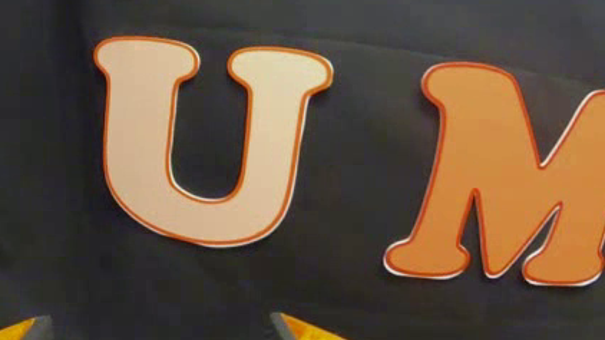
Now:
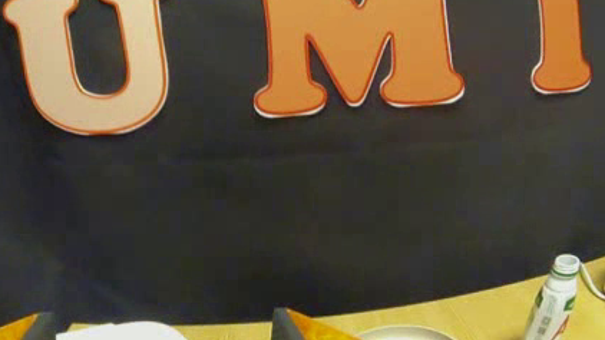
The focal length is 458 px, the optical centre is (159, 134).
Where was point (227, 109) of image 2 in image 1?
[342, 246]
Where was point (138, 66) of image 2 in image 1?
[256, 175]
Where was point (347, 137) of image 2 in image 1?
[467, 306]
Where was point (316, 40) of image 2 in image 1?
[481, 198]
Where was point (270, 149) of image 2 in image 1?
[376, 302]
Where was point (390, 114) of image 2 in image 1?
[522, 290]
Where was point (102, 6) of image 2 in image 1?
[230, 85]
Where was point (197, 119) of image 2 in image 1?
[302, 249]
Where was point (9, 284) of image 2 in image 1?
out of view
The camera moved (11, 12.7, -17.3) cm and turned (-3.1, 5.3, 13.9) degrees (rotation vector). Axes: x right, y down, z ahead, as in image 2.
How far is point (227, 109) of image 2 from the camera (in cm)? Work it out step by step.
Same point in image 1: (342, 246)
Lens distortion: too large to triangulate
Estimated depth ~ 73.9 cm
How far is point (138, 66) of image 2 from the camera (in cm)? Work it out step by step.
Same point in image 1: (256, 175)
Lens distortion: too large to triangulate
Estimated depth ~ 77.0 cm
